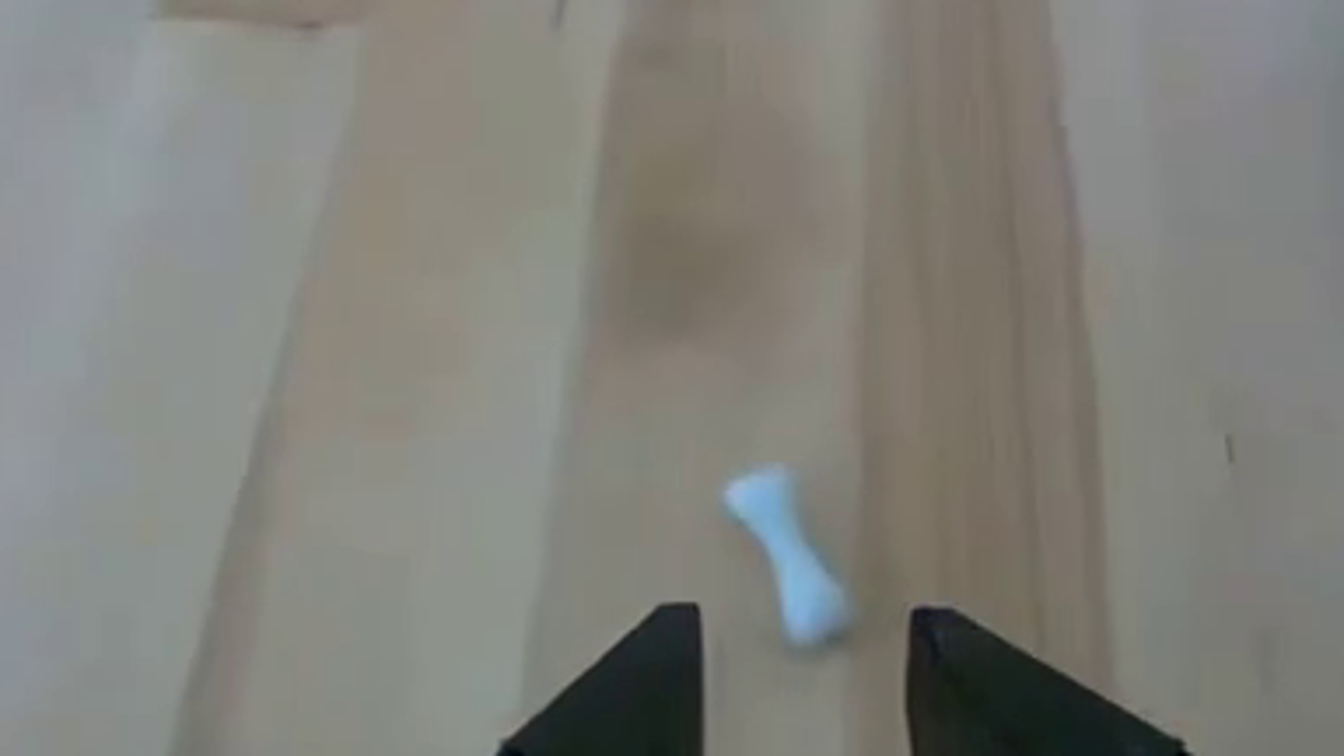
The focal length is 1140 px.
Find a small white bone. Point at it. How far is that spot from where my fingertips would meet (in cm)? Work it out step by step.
Where the fingertips would meet: pixel (811, 657), depth: about 11.0 cm
Small white bone: pixel (761, 495), depth: about 16.1 cm
Ahead = object depth - fingertip depth = 16.1 - 11.0 = 5.1 cm
Right of the fingertips: about -0.2 cm
Down from the fingertips: about -1.4 cm
Distance = sqrt(ahead^2 + right^2 + down^2) = sqrt(5.1^2 + (-0.2)^2 + (-1.4)^2) = 5.3 cm
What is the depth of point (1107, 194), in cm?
17.8
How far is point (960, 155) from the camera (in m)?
0.182
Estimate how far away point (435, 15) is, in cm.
20.2
